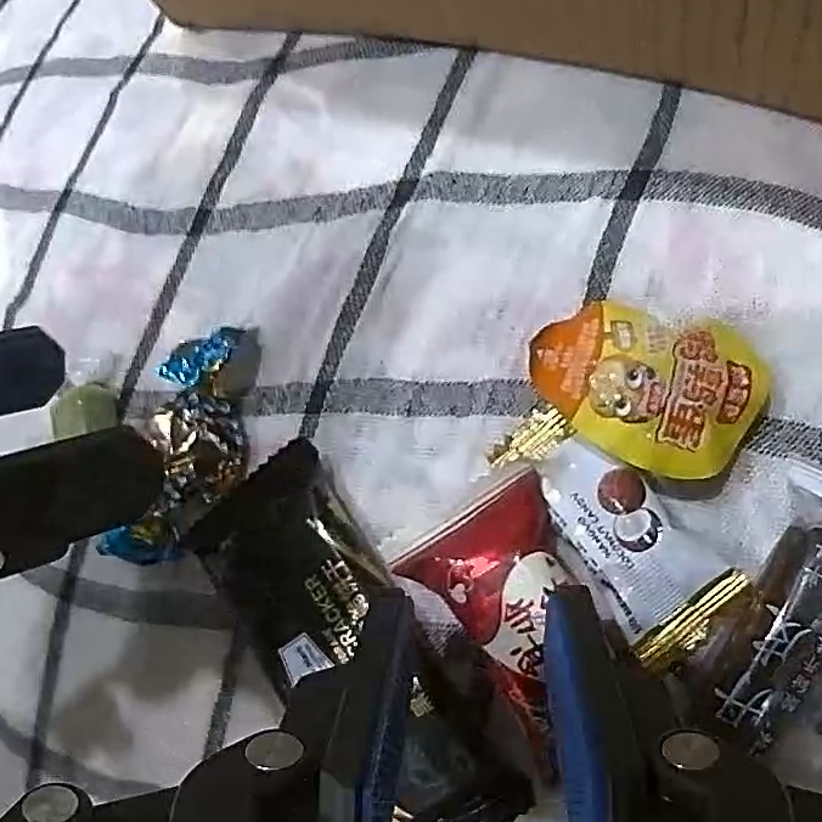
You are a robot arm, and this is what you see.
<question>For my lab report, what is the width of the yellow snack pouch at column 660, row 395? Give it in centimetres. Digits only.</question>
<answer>2.8</answer>
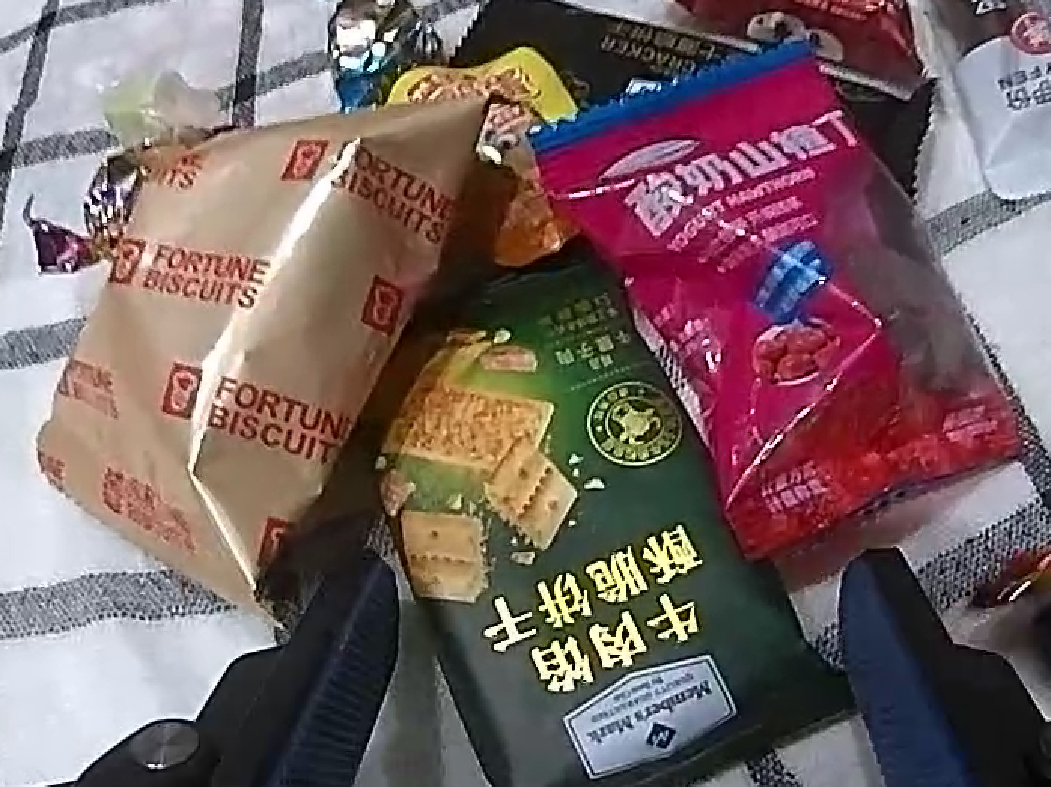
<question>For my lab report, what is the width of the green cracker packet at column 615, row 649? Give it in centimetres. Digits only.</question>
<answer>4.4</answer>
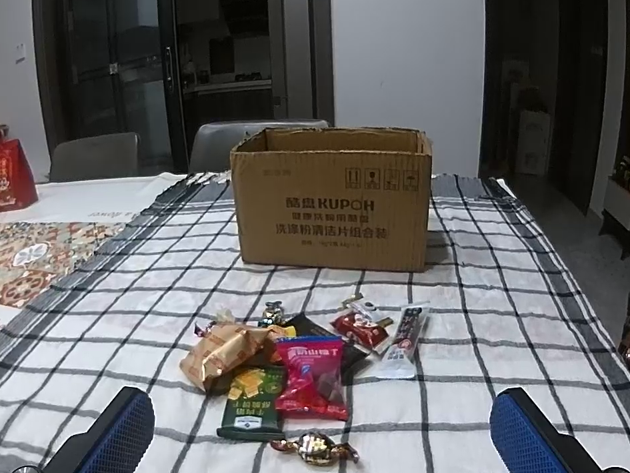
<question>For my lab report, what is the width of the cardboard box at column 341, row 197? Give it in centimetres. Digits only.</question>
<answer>23.0</answer>
